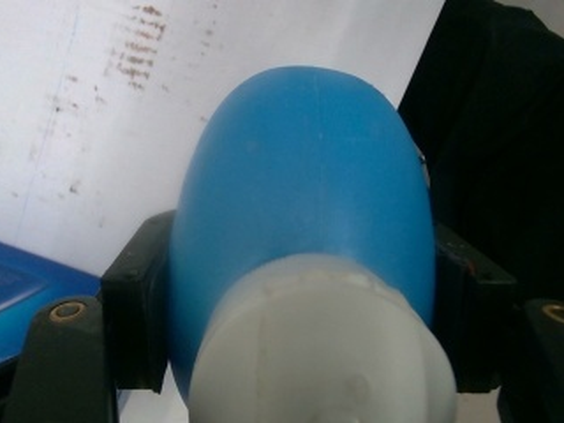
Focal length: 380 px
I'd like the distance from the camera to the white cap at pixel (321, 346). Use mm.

Approx. 53 mm.

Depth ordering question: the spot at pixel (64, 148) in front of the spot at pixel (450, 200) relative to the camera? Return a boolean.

True

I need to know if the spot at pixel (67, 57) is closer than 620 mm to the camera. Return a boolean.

True

